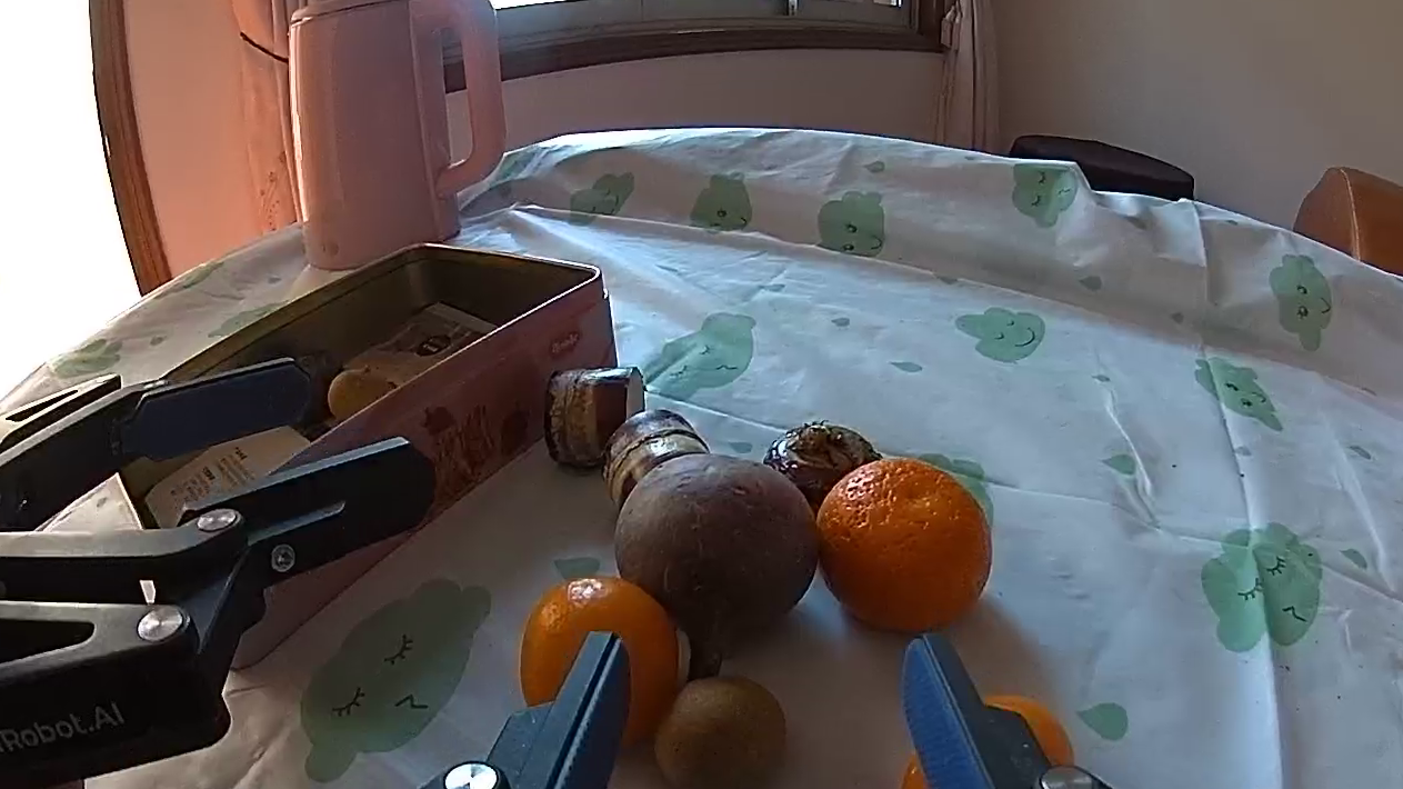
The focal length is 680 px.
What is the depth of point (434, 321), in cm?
32.5
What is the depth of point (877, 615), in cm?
16.4
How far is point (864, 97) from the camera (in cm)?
180.3
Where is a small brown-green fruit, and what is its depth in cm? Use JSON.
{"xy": [723, 732], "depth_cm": 12.7}
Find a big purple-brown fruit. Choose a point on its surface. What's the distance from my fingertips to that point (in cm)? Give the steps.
Where the fingertips would meet: at (767, 660), depth: about 12.9 cm
Big purple-brown fruit: at (718, 548), depth: about 14.7 cm
Forward = object depth - fingertip depth = 14.7 - 12.9 = 1.8 cm
Right of the fingertips: about -1.1 cm
Down from the fingertips: about -2.0 cm
Distance = sqrt(forward^2 + right^2 + down^2) = sqrt(1.8^2 + (-1.1)^2 + (-2.0)^2) = 2.9 cm
